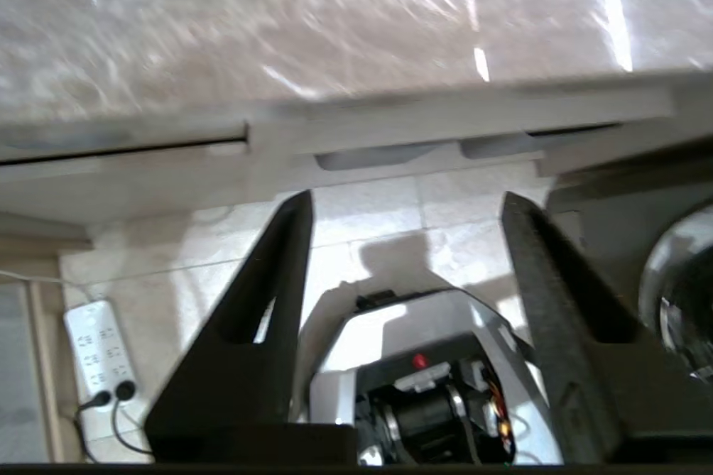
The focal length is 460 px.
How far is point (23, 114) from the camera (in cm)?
23.9
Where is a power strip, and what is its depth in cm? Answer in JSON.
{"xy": [96, 339], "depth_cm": 99.7}
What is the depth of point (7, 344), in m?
0.831
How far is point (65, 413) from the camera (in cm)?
95.2
